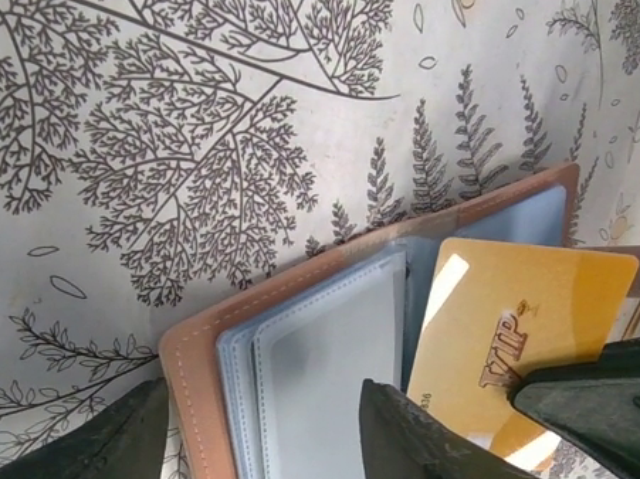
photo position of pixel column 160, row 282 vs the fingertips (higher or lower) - higher
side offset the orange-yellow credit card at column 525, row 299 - 3 in right
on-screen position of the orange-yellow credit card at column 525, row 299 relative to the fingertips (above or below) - above
